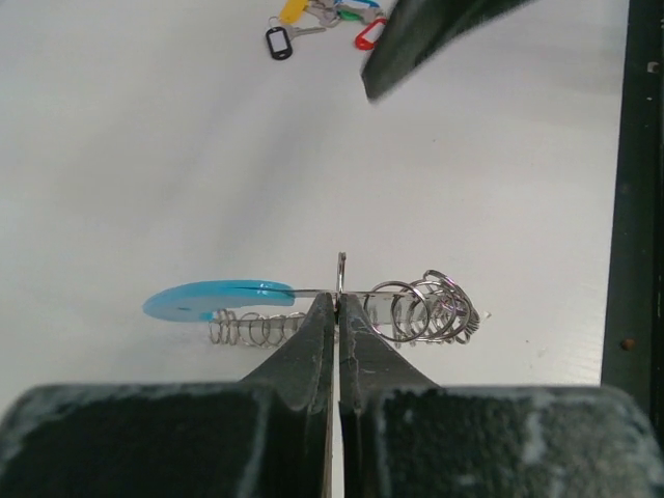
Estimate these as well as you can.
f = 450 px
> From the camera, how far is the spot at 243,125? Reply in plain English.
The camera is 15.7 inches from the spot at 243,125.
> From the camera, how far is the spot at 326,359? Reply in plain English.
The camera is 3.6 inches from the spot at 326,359.
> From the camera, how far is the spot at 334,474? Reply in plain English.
The camera is 3.1 inches from the spot at 334,474.
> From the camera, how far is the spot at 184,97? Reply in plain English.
The camera is 16.8 inches from the spot at 184,97.
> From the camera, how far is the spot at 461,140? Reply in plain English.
The camera is 14.3 inches from the spot at 461,140.
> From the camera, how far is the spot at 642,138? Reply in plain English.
The camera is 13.9 inches from the spot at 642,138.
